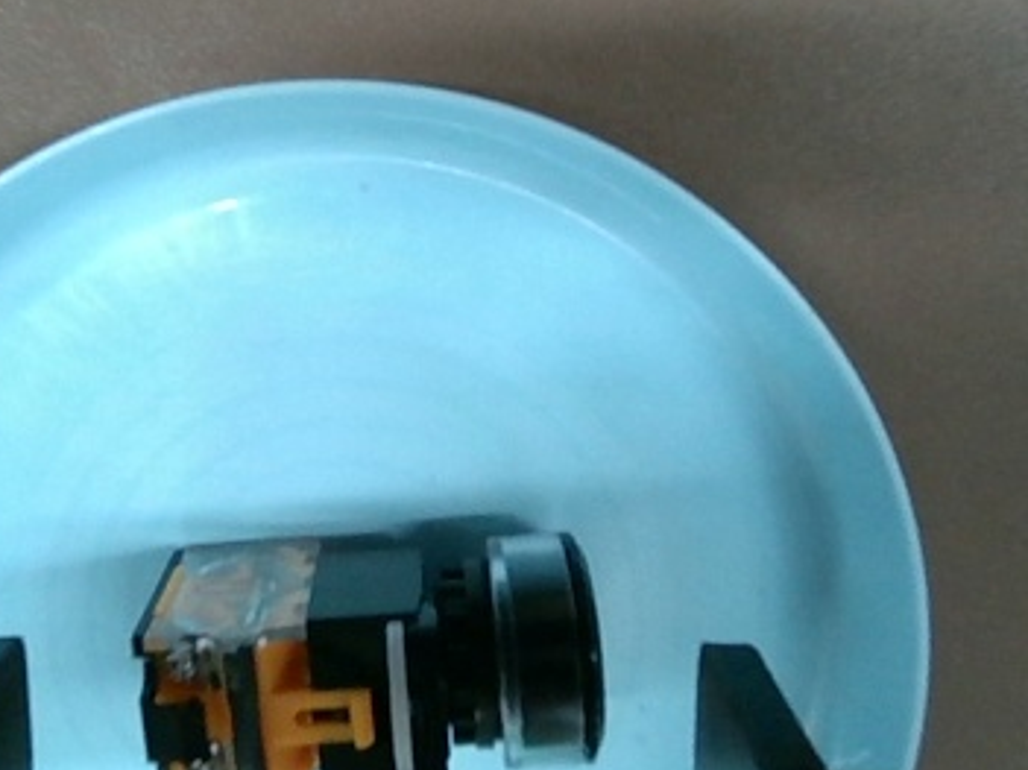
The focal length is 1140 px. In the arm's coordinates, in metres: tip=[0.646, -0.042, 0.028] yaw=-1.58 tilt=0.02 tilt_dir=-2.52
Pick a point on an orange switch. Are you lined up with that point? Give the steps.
Orange switch: pixel (355, 674)
Spot straight below the gripper: (362, 705)
Offset right in the image ≈ 0.000 m
Offset up in the image ≈ 0.007 m
Image right, in the arm's axes = (cos(yaw), sin(yaw)) = (cos(-1.58), sin(-1.58)) = (-0.009, -1.000)
Image up, in the arm's axes = (-sin(yaw), cos(yaw)) = (1.000, -0.009)
Move = offset right × image right + offset up × image up = 0.000 × (-0.009, -1.000) + 0.007 × (1.000, -0.009) = (0.007, 0.000) m
Goal = tip + move = (0.646, -0.042) + (0.007, 0.000) = (0.653, -0.042) m
Length of the move = √(0.007² + 0.000²) = 0.007 m
Lined up (within 0.02 m)? 0.007 < 0.02, so yes
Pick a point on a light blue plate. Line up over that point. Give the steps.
Light blue plate: pixel (338, 297)
Spot straight below the gripper: (362, 705)
Offset right in the image ≈ -0.004 m
Offset up in the image ≈ 0.056 m
Image right, in the arm's axes = (cos(yaw), sin(yaw)) = (cos(-1.58), sin(-1.58)) = (-0.009, -1.000)
Image up, in the arm's axes = (-sin(yaw), cos(yaw)) = (1.000, -0.009)
Move = offset right × image right + offset up × image up = -0.004 × (-0.009, -1.000) + 0.056 × (1.000, -0.009) = (0.056, 0.003) m
Goal = tip + move = (0.646, -0.042) + (0.056, 0.003) = (0.702, -0.039) m
Length of the move = √(0.056² + 0.003²) = 0.056 m
Lined up to begin with (within 0.02 m)? 0.056 ≥ 0.02, so no
